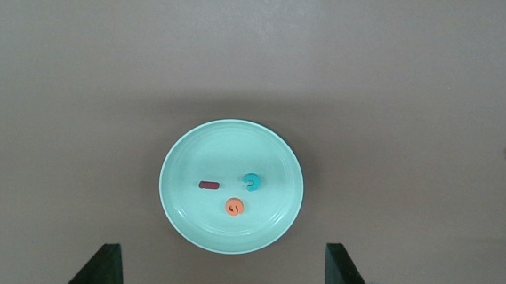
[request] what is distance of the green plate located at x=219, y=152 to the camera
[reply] 48.3 cm
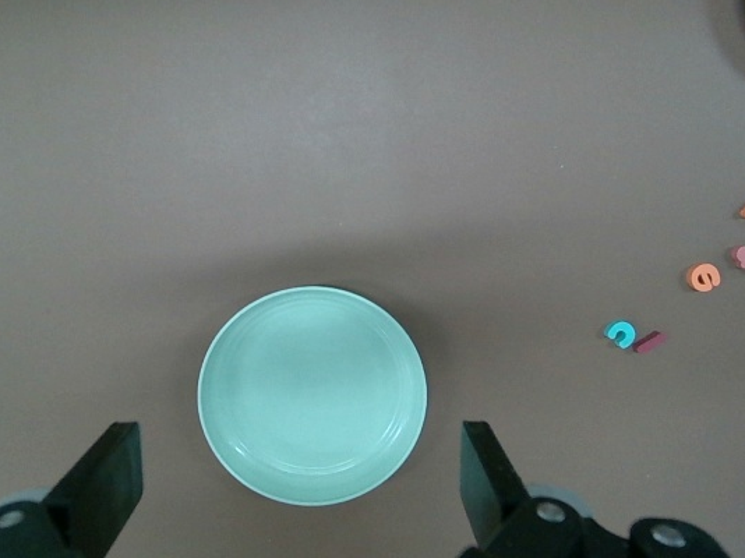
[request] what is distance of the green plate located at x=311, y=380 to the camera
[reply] 48.5 cm
